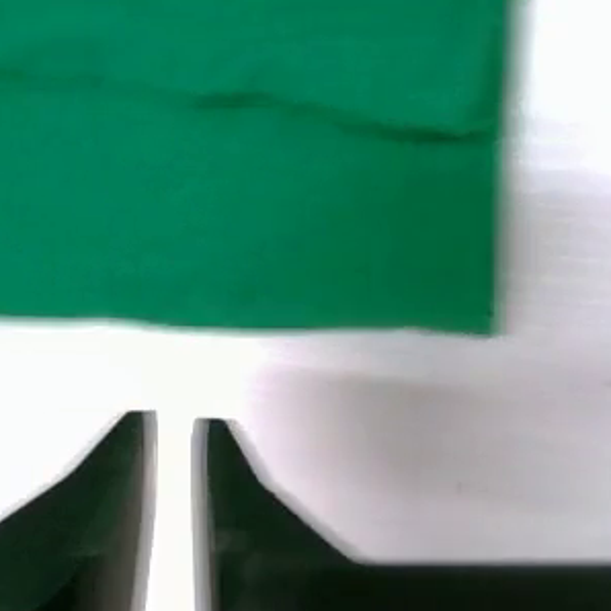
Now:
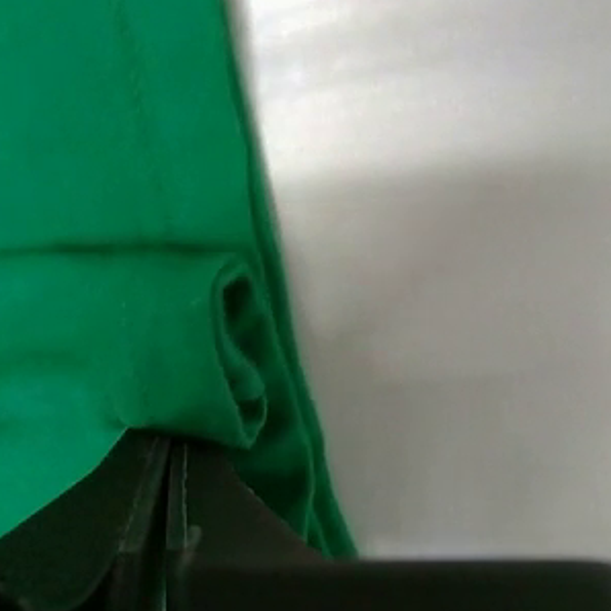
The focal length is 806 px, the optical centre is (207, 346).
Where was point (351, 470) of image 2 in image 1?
[519, 184]
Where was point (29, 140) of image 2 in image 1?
out of view
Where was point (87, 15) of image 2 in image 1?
out of view
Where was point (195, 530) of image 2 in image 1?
on the gripper
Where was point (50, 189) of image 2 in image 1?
out of view
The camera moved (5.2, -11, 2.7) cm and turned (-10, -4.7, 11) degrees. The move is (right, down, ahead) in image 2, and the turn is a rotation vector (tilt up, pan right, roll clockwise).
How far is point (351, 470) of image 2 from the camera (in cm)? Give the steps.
In image 1: (519, 184)
Lens distortion: small
Corrected for the turn = (519, 184) rotated by (10, 4.7, -11) degrees = (564, -48)
Disparity in y = -48 - 470 = -518 px
Pixels from centre = -48 - 346 = -394 px
Depth = (focal length · move down - pixels from centre · move ahead) / disparity = (806 · (-11) - (-394) · 2.7) / (-518) = (-8866 - (-1063.8)) / (-518) = -7802.2 / (-518) = 15.1 cm
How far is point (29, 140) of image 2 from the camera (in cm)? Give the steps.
In image 1: out of view, so can't triangulate
Estimated depth ≈ 13.2 cm
